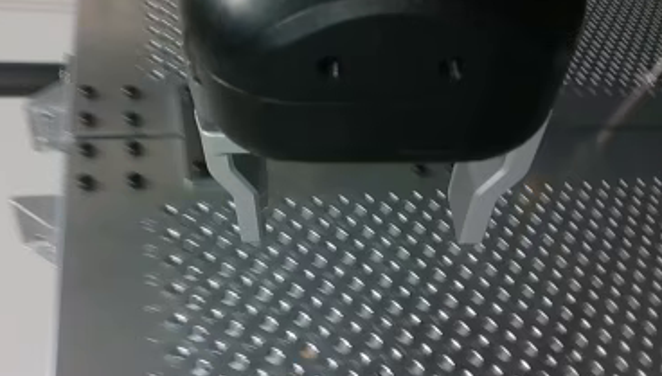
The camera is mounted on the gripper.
Q: Say whether the point at (83, 69) is located less than 24 cm from the camera that shot this.
A) No B) Yes
A: A)
Q: What's the camera depth reading for the point at (265, 303)?
A) 45 cm B) 32 cm
A: B)
Q: In this picture, how far from the camera is the point at (612, 288)?
A) 39 cm B) 82 cm
A: A)
